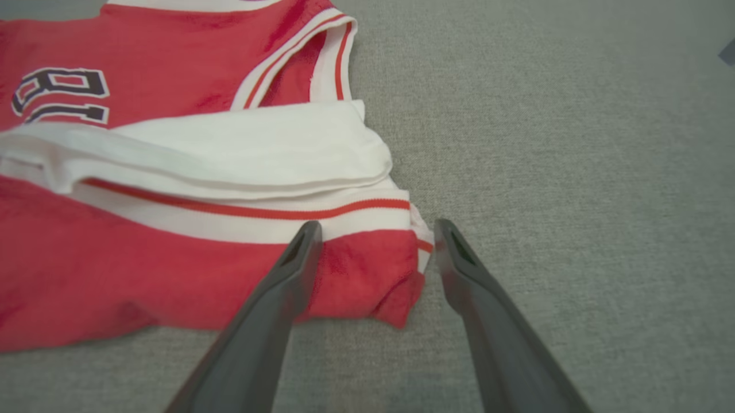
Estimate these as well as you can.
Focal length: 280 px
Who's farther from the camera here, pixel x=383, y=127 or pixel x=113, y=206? Pixel x=383, y=127
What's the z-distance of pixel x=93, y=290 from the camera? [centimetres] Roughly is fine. 10 centimeters
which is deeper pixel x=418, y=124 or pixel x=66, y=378 Pixel x=418, y=124
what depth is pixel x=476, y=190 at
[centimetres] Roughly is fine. 12 centimeters
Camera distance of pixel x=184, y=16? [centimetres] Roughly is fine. 18 centimeters
